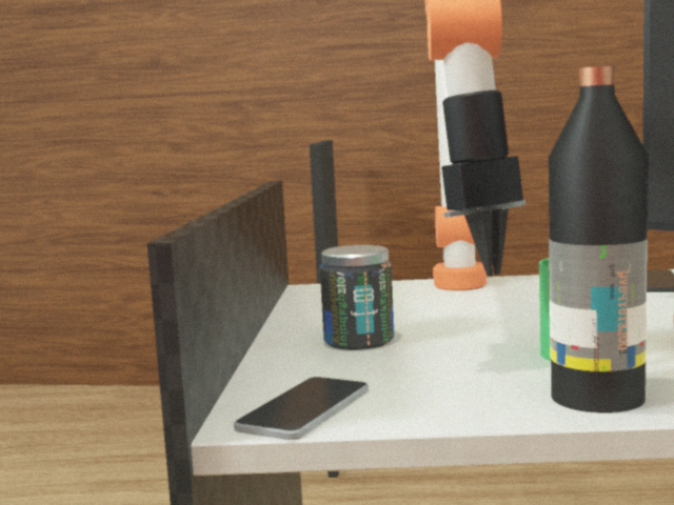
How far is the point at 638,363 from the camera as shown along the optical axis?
2.424 feet

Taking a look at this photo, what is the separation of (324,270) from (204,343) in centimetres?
23.8

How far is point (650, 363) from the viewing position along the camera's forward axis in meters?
0.87

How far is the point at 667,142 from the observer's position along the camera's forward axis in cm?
109.0

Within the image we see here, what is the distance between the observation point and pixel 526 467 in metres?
2.74

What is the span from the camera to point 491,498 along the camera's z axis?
2.54 metres

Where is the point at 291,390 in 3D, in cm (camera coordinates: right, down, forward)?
(-4.6, 13.9, 82.9)

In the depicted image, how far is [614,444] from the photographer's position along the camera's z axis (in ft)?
2.30

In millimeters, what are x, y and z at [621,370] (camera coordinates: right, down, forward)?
(257, 107, 731)

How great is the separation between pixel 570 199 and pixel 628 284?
92 millimetres

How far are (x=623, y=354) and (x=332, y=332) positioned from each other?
377mm

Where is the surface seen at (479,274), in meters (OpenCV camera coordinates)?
(0.227, 0.034, 1.299)

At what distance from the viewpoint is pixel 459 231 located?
4.236 feet

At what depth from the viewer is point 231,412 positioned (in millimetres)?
799

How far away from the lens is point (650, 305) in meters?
1.13

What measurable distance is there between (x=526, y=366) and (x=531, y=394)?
9.1 centimetres
